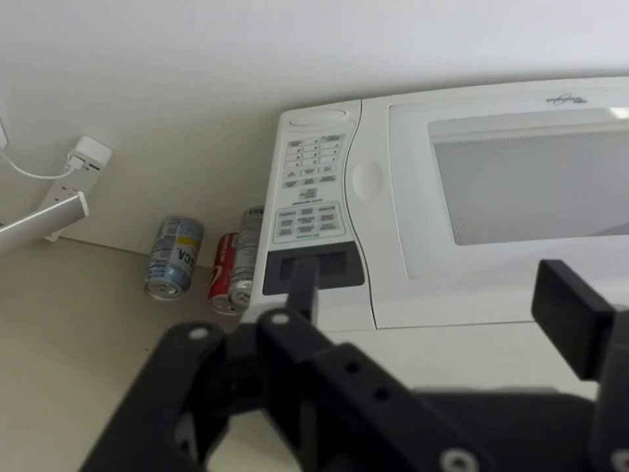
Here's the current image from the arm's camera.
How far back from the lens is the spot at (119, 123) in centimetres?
61.5 cm
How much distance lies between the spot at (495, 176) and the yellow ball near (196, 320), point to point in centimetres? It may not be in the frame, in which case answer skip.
skip
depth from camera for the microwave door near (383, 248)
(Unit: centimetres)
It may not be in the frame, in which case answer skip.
39.9 cm
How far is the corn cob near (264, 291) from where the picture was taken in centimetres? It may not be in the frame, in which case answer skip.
skip
